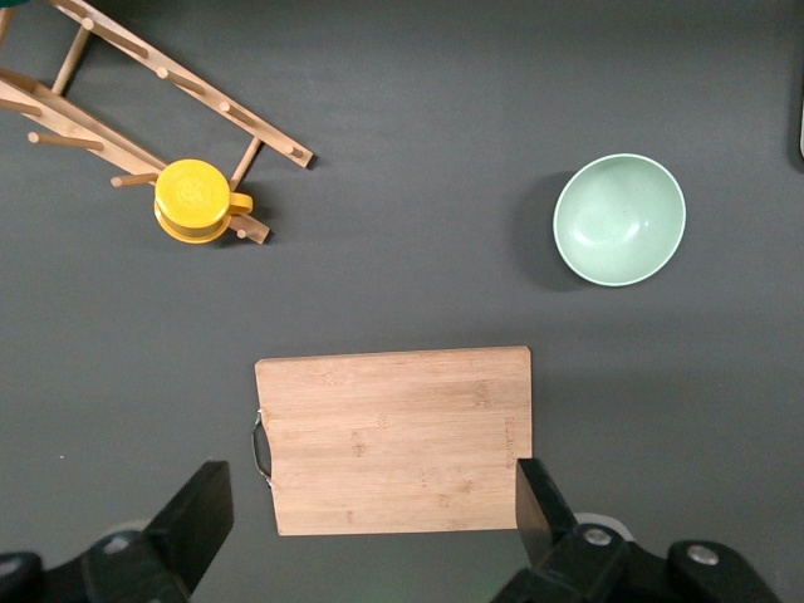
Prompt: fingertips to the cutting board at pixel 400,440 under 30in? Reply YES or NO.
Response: YES

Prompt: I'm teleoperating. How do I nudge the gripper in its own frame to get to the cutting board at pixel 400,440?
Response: right 0.1in, down 5.5in, forward 16.7in

